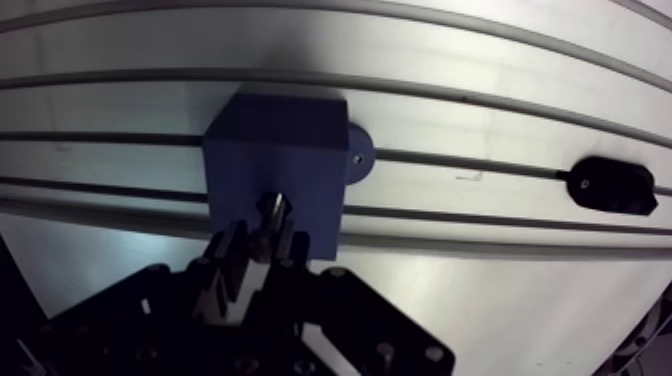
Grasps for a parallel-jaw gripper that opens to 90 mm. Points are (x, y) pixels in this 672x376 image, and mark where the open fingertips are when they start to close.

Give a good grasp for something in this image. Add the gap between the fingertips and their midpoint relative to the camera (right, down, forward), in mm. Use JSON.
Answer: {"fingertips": [[614, 217], [637, 146]], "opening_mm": 73, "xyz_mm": [255, -13, 261]}

